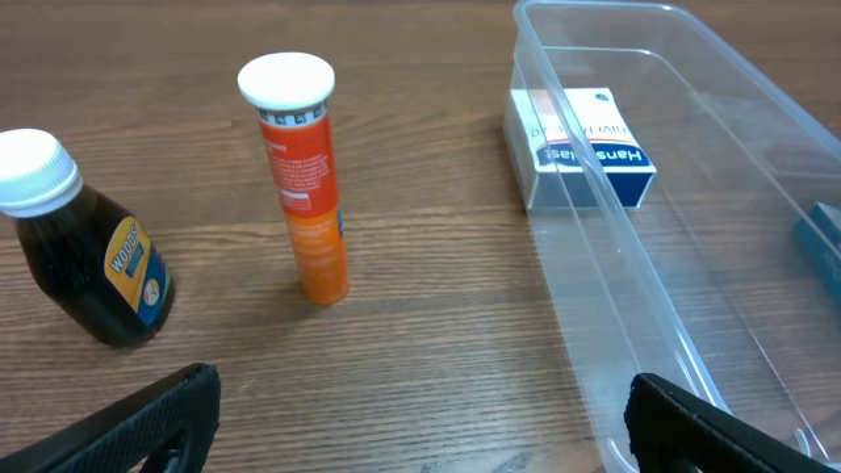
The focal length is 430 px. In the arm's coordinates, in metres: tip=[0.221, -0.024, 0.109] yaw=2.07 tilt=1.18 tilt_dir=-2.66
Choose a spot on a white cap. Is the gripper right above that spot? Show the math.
White cap: at (40, 171)
Going straight down, the gripper lands: below the image
Error right in the image ≈ -0.140 m
Error up in the image ≈ 0.082 m
Image right, in the arm's axes = (cos(yaw), sin(yaw)) = (cos(2.07), sin(2.07)) = (-0.479, 0.878)
Image up, in the arm's axes = (-sin(yaw), cos(yaw)) = (-0.878, -0.479)
Move = error right * image right + error up * image up = -0.140 * (-0.479, 0.878) + 0.082 * (-0.878, -0.479) = (-0.005, -0.162) m
Target = tip + move = (0.221, -0.024) + (-0.005, -0.162) = (0.216, -0.186) m
Length of the move = sqrt((-0.005)^2 + (-0.162)^2) = 0.162 m
Lined up (within 0.02 m)? 0.162 >= 0.02, so no
